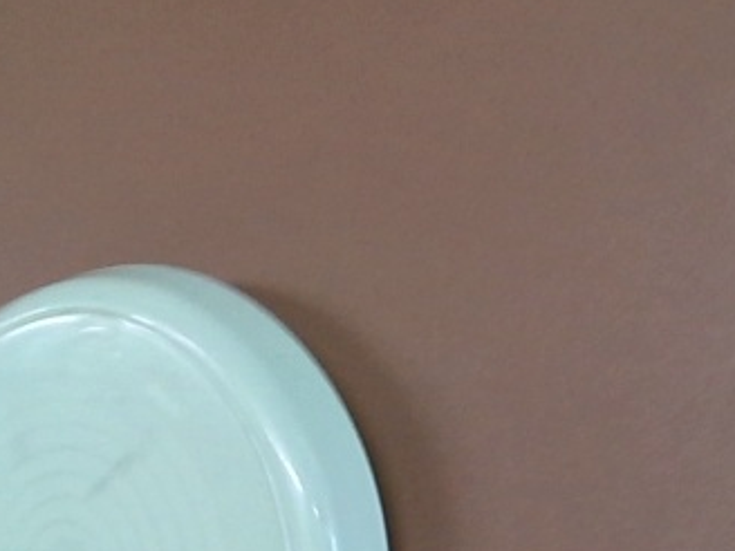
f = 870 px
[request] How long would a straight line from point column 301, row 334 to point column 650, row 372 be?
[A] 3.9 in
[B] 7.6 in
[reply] A
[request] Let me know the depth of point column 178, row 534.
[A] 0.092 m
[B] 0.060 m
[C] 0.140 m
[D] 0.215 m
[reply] D
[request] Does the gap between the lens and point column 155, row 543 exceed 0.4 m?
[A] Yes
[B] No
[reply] B
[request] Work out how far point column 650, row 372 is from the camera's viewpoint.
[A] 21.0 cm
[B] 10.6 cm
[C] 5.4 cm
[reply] A
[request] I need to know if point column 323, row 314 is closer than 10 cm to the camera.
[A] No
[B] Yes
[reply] A
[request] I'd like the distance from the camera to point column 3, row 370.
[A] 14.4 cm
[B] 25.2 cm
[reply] B
